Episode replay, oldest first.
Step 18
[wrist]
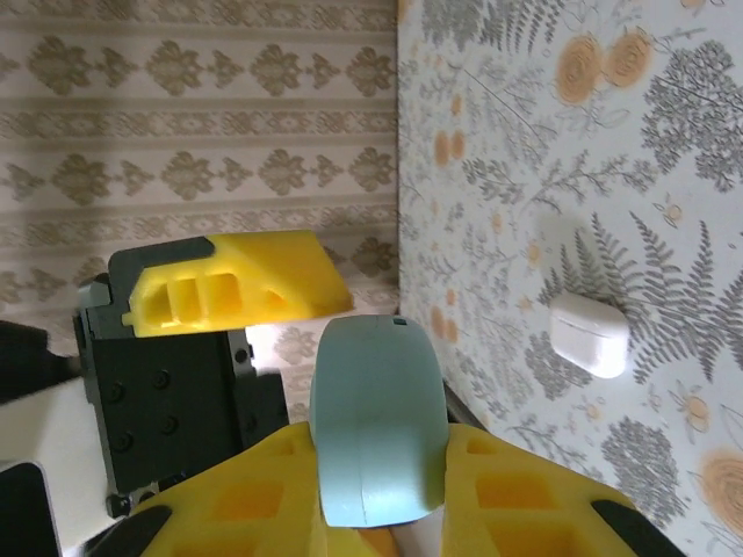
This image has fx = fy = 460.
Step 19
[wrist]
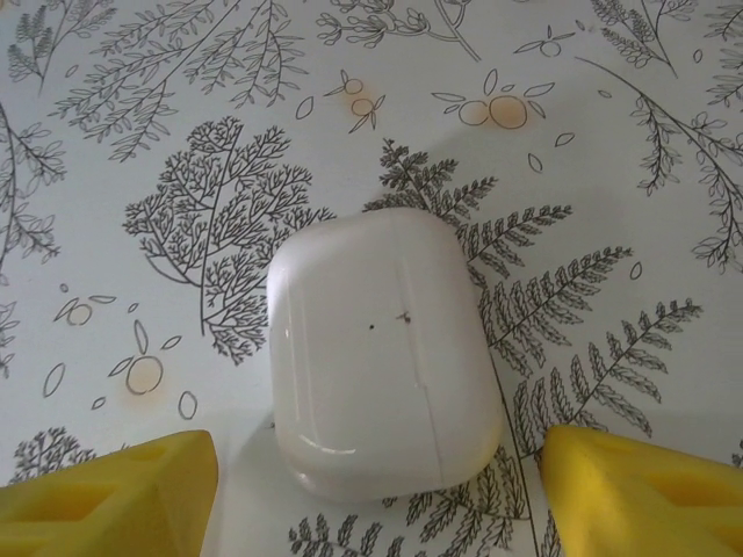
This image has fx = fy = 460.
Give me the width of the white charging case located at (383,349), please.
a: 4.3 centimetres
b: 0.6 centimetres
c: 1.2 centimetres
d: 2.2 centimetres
a
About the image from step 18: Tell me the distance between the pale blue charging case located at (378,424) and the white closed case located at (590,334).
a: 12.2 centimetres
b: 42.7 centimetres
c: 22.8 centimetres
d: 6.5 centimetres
c
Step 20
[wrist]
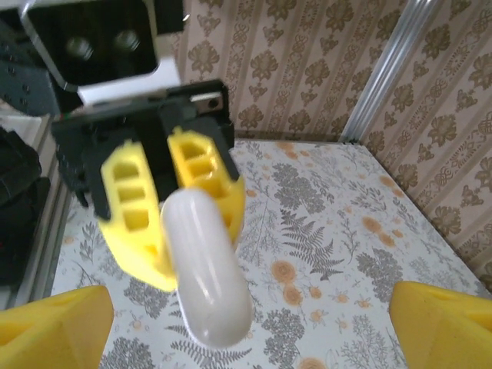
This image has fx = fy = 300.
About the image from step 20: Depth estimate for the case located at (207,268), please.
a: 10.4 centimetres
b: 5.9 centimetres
a
